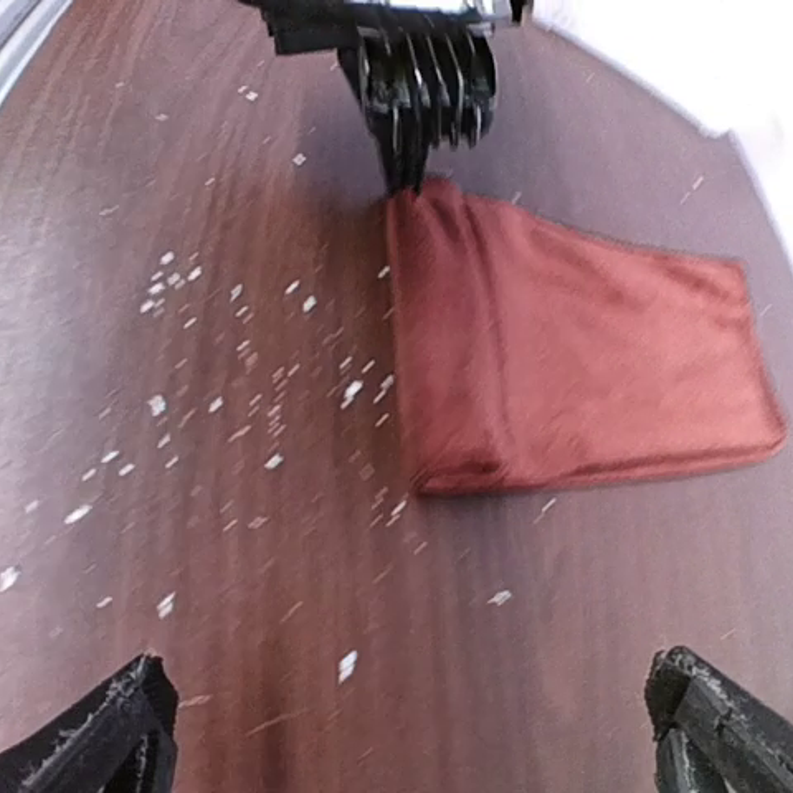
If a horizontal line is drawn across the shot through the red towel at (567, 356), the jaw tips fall below it.
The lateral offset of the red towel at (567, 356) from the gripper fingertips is 7.7cm to the right.
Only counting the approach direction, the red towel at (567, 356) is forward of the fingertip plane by 18.7cm.
